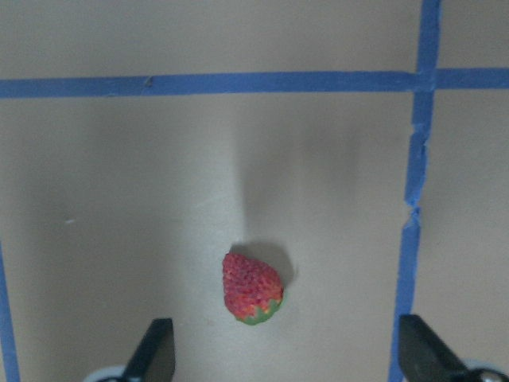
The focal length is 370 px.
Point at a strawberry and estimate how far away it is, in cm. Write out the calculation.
Position in the image: (251, 282)
Edges: (252, 259), (252, 324)
Apparent span = 324 − 259 = 65 px
True span ≈ 3.2 cm
Depth = focal length × true span ÷ apparent span = 370 × 3.2 ÷ 65 = 18.2 cm
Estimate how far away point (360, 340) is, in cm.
21.1
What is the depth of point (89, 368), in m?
0.23
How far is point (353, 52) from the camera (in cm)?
18.2
